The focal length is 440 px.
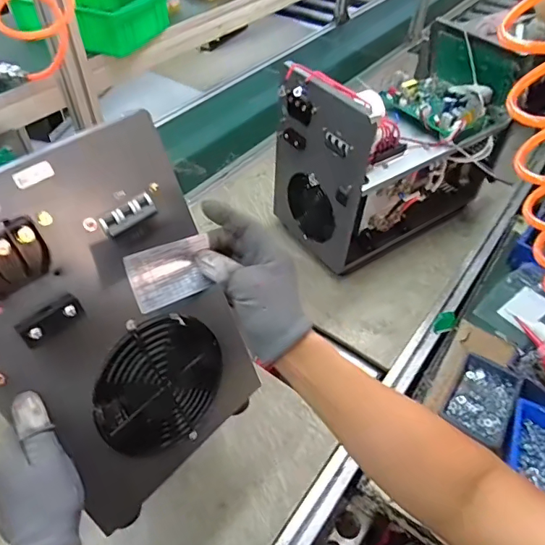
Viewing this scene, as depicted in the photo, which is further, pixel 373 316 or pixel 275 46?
pixel 275 46

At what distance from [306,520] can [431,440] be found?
0.374 metres

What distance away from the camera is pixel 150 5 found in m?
0.772

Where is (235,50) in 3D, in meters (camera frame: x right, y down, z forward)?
(-0.149, -0.887, 1.761)

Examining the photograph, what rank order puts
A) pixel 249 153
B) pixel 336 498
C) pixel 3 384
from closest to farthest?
1. pixel 3 384
2. pixel 336 498
3. pixel 249 153

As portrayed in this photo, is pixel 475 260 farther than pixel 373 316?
Yes

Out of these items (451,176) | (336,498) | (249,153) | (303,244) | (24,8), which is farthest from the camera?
(249,153)

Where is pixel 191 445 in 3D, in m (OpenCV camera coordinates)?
(-0.093, 0.197, 0.504)

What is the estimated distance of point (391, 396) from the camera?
0.388 meters

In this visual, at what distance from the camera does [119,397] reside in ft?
1.411

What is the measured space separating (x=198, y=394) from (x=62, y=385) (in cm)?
13.6

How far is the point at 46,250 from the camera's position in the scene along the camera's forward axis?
1.149 ft

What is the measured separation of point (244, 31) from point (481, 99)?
3.772 ft

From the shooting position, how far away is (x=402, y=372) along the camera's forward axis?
2.704 ft

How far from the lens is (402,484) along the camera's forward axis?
1.236 ft

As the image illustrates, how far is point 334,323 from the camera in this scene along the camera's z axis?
2.924 feet

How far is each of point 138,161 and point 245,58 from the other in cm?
160.3

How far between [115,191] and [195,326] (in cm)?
17.1

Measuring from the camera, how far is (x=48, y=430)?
358 millimetres

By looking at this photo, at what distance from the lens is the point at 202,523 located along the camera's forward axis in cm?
63.9

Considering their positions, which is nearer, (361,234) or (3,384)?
(3,384)

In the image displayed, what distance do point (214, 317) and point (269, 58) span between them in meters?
1.657

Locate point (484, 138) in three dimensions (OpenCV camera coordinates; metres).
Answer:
(0.458, -0.290, 0.976)
